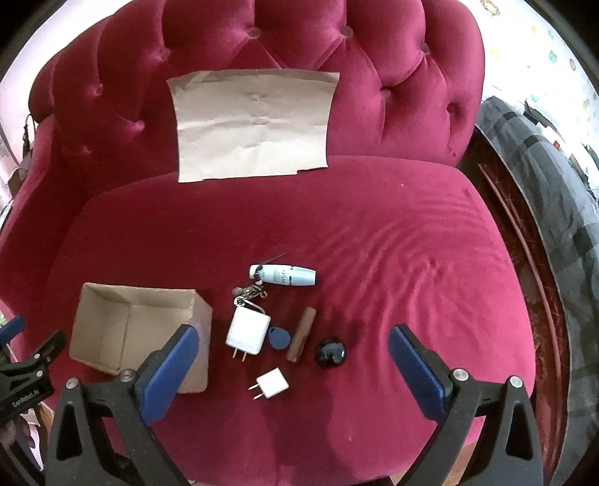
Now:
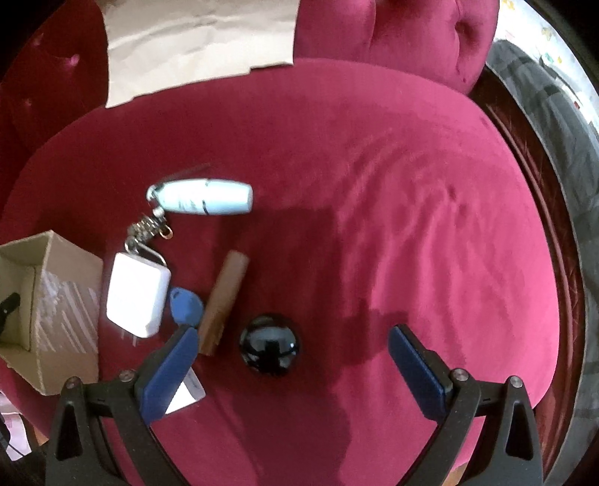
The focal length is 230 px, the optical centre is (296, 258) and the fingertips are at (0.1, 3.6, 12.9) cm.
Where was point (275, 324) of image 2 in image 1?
[334, 341]
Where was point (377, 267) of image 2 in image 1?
[383, 313]
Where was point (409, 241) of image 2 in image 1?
[402, 297]
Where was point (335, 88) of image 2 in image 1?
[358, 193]
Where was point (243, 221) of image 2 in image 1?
[310, 289]
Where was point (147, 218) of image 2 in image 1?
[252, 285]
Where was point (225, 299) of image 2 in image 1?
[305, 332]
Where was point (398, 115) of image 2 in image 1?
[398, 210]
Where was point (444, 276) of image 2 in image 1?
[425, 315]
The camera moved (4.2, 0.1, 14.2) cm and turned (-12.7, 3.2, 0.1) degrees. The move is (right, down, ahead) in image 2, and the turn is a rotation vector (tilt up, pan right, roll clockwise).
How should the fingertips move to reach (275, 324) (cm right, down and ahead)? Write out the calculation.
Match in image 1: (334, 341)
Lens distortion: too large to triangulate
Depth ≈ 12.0 cm
Right of the camera ≈ -1.1 cm
Down from the camera ≈ 3.6 cm
Offset = (right, down, depth) − fingertips = (-1.1, 3.6, 12.0) − (0.1, 3.6, 12.9) = (-1.2, 0.0, -0.9) cm
Between the fingers? yes
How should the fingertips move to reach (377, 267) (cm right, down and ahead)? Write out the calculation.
Match in image 1: (383, 313)
Lens distortion: too large to triangulate
Depth ≈ 16.6 cm
Right of the camera ≈ 6.1 cm
Down from the camera ≈ 0.7 cm
Offset = (right, down, depth) − fingertips = (6.1, 0.7, 16.6) − (0.1, 3.6, 12.9) = (6.0, -2.9, 3.7) cm
Between the fingers? no
